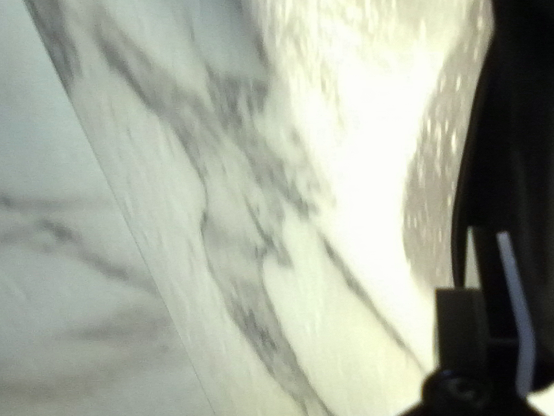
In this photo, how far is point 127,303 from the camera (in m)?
0.26

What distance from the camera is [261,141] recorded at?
221mm

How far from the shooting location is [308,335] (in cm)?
26.0

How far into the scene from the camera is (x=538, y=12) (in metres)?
0.19

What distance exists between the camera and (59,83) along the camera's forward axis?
0.725 ft

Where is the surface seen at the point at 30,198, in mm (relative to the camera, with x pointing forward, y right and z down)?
(244, -77, -2)

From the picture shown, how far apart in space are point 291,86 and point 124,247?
8.4cm

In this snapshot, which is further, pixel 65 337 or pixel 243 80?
pixel 65 337

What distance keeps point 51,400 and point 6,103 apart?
127 millimetres

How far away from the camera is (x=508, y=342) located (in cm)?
10.1

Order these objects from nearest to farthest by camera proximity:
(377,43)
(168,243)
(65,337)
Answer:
(377,43)
(168,243)
(65,337)

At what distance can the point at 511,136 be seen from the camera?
20.2 centimetres

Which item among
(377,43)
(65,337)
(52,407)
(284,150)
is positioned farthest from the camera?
(52,407)

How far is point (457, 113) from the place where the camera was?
20.6 centimetres

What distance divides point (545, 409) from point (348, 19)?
173mm

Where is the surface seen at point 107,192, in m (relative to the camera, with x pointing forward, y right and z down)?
(0.238, -0.052, -0.004)

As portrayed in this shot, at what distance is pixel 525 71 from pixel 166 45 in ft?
0.33

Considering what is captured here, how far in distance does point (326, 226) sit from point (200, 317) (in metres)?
0.06

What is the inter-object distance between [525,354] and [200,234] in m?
0.15

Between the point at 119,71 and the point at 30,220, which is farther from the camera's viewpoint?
the point at 30,220

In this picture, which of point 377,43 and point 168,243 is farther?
point 168,243

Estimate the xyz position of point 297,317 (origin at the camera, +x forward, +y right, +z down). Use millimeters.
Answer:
(256, 8, 40)

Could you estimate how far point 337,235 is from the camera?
235 mm
